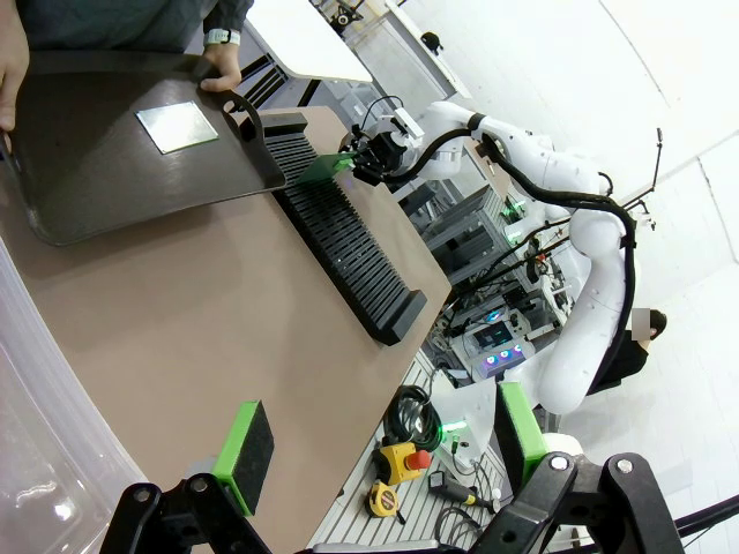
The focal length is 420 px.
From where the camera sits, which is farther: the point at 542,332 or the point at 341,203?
the point at 542,332

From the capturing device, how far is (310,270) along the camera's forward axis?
0.699m

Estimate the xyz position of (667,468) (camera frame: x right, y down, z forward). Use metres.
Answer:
(1.887, 1.168, 1.977)

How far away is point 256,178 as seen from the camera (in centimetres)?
60.5

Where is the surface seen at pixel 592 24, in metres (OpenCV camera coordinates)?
(1.727, -1.996, 2.464)

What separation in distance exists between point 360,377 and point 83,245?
0.462 metres

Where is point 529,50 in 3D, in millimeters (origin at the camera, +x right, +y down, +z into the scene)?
(1249, -1818, 2751)

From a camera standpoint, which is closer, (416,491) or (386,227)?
(416,491)

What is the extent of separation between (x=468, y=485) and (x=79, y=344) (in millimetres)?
936

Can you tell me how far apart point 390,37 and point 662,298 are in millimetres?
3070

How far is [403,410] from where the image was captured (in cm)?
88.4

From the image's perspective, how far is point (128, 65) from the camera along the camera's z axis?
487 millimetres

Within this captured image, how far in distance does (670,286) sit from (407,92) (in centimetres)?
270.0

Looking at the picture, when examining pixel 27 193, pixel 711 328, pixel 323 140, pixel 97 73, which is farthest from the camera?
pixel 711 328

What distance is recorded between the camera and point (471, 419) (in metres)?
0.933

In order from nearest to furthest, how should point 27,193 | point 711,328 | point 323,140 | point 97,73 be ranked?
point 27,193 < point 97,73 < point 323,140 < point 711,328

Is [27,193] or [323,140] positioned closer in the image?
[27,193]

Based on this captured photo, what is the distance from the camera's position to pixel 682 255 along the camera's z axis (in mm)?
2787

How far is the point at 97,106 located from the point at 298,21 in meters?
0.925

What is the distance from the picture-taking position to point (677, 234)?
9.053 feet

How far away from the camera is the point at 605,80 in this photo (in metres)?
2.595

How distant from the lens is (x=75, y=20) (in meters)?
0.364

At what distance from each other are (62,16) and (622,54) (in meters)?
3.456
